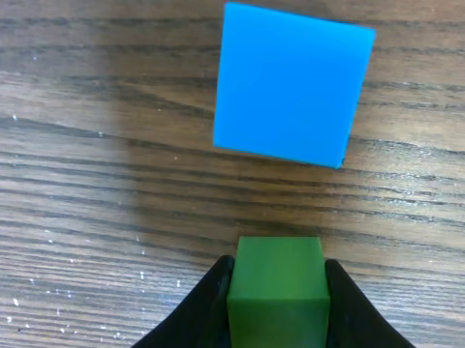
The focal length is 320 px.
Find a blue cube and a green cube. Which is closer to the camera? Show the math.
Blue cube: pixel (294, 57), depth ≈ 5.5 cm
Green cube: pixel (277, 296), depth ≈ 7.7 cm
Comparison: 5.5 < 7.7
Closer: blue cube
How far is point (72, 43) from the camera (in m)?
0.08
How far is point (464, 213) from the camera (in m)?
0.10
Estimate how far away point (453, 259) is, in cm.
10.4
